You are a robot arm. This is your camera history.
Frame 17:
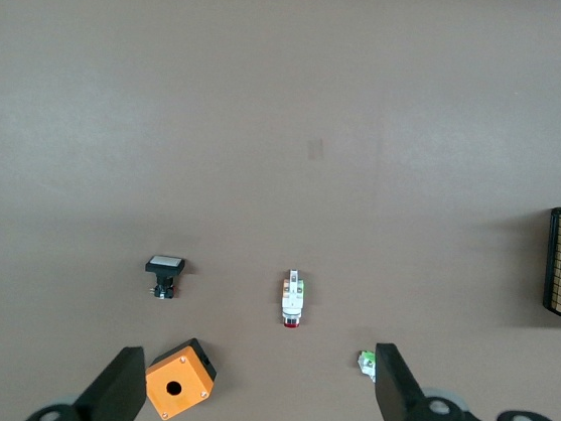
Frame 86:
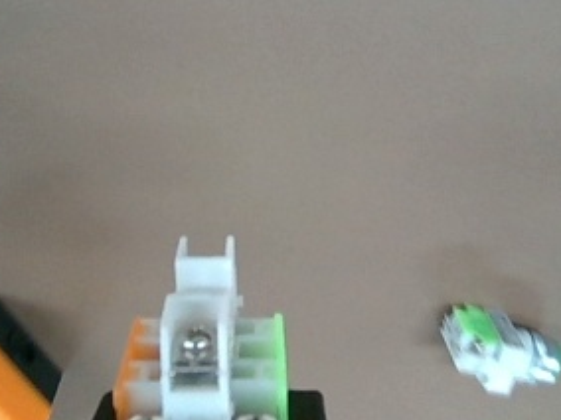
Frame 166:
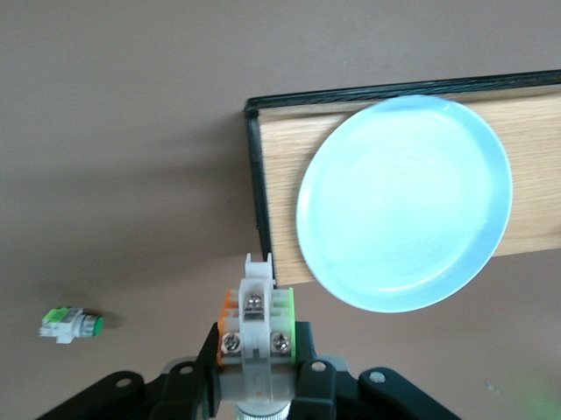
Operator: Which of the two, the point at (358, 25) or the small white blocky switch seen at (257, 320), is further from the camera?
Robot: The point at (358, 25).
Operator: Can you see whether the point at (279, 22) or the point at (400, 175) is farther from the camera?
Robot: The point at (279, 22).
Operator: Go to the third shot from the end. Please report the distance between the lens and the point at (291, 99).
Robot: 57.4 centimetres.
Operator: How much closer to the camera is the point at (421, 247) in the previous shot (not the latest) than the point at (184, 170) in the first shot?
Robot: 15.9 centimetres.
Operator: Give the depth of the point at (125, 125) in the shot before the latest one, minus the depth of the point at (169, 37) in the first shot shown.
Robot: -18.0 centimetres.
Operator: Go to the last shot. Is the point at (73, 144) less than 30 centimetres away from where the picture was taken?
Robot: No.
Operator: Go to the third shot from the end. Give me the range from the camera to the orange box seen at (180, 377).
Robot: 55.0 centimetres.
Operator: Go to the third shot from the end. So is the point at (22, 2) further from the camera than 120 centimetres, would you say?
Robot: No.
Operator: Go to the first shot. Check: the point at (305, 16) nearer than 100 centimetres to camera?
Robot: Yes.
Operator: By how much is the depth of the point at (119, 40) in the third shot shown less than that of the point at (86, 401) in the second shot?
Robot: 9.2 centimetres.
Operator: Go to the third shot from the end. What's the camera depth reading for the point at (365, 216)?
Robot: 59.0 centimetres.
